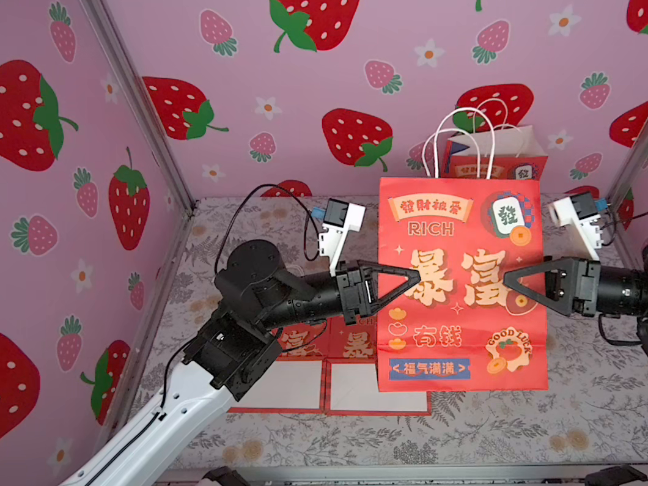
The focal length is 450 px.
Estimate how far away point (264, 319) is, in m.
0.491
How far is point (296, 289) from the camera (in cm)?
52.9
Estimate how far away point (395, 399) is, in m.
0.877
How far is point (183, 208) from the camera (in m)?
1.254
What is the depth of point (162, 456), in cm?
43.7
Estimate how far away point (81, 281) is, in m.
0.834
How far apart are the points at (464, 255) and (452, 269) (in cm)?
2.3
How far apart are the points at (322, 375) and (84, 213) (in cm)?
55.1
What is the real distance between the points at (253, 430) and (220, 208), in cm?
62.6
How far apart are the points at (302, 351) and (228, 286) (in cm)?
53.6
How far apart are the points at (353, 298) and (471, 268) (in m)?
0.161
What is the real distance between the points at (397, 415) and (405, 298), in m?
0.409
